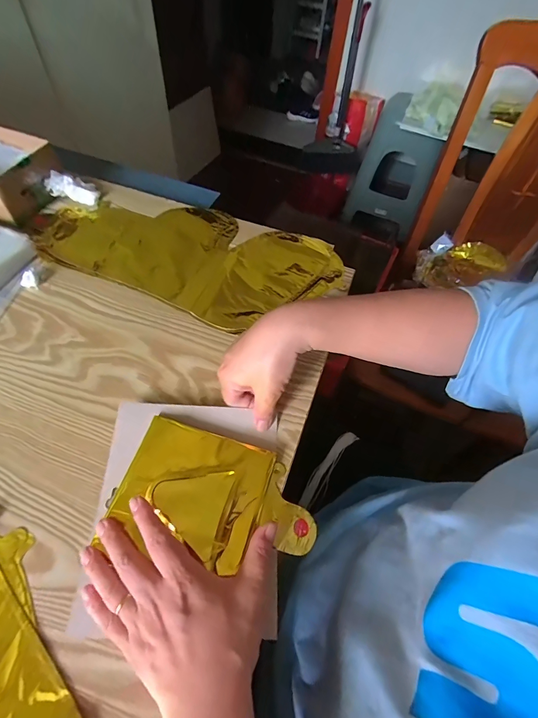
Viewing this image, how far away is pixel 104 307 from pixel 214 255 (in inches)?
6.75

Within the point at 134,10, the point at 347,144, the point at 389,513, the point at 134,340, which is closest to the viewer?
the point at 389,513

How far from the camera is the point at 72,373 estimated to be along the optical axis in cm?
38.9

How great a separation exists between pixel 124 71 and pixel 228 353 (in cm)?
155.2

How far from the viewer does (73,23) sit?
46.13 inches

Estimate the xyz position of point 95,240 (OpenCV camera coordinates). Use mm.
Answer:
(-260, -178, 511)

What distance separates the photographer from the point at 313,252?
0.517 metres

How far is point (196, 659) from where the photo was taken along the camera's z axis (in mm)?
222

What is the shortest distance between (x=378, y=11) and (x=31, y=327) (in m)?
1.801

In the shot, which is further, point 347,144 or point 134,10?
point 347,144

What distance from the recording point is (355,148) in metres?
1.934

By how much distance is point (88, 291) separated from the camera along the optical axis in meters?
0.460

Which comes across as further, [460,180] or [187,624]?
[460,180]

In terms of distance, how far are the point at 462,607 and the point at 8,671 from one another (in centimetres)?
31.5

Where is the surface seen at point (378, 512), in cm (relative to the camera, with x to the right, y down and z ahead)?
(12.2, 17.1, 38.1)

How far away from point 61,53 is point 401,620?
1.855 m

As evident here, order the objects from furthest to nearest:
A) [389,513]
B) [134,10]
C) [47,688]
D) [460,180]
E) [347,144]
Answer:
[347,144] → [460,180] → [134,10] → [389,513] → [47,688]

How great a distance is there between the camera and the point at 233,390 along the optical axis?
33.6cm

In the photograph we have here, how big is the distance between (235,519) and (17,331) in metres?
0.349

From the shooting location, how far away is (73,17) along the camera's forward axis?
3.789 ft

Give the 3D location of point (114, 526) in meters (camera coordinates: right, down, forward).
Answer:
(-0.132, 0.143, 0.291)

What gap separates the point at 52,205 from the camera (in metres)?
0.554

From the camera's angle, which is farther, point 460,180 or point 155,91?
point 460,180
